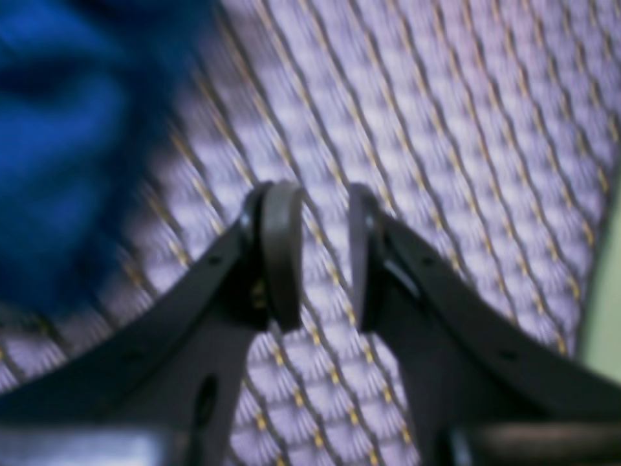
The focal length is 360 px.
Let me know the depth of point (381, 155).
Its depth is about 23 cm.
How far off is point (596, 60) from point (283, 270)?
Somewhere around 31 cm.
How far are point (381, 155) and point (33, 304) from each other?
~21 cm
